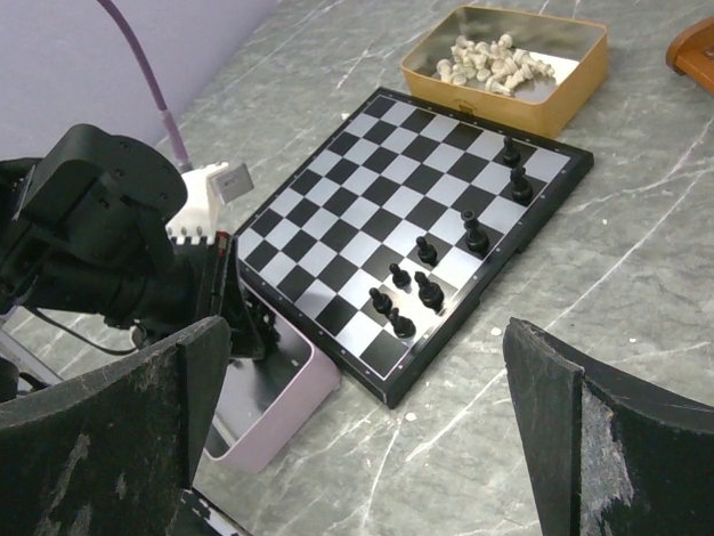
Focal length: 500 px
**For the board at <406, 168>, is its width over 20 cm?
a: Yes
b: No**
a: Yes

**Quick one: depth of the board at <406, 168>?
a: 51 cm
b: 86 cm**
a: 51 cm

